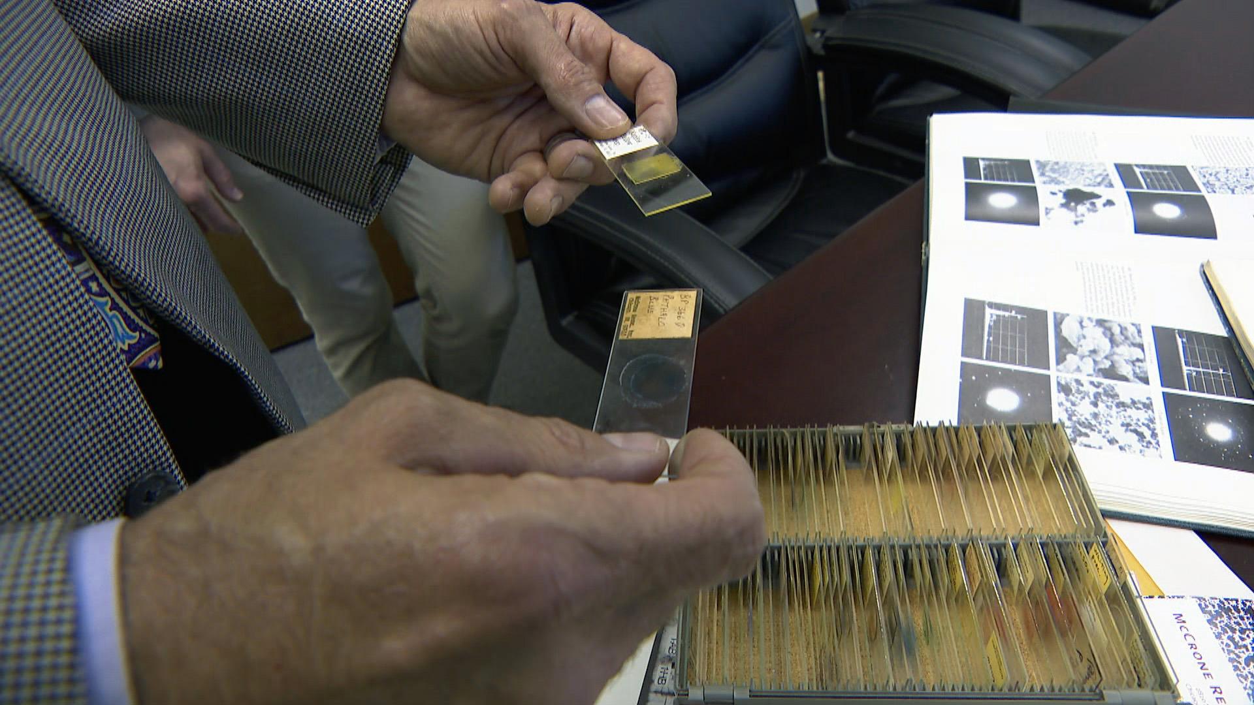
Would the khaki trousers located at x=361, y=288 make it through a 1 m-wide passage?
yes
Estimate the camera's range to the khaki trousers located at x=361, y=288. Roughly is fine.
about 1.20 m
Distance of the blue patterned necktie located at x=110, y=301 from the lens? Roughly is fine.
about 0.55 m
